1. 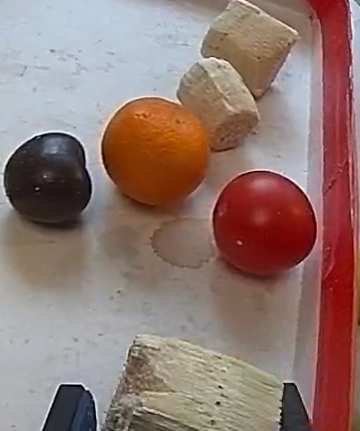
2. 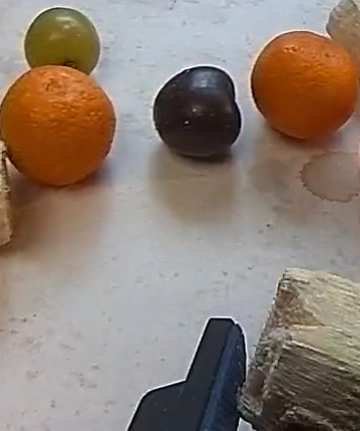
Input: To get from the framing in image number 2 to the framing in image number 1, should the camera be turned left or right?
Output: right
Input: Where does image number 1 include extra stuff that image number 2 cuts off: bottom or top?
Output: top
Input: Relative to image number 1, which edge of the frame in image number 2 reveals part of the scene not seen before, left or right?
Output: left
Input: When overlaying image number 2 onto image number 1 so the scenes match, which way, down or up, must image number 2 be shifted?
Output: down
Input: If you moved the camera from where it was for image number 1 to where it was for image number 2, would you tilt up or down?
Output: down
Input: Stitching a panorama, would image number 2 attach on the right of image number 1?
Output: no
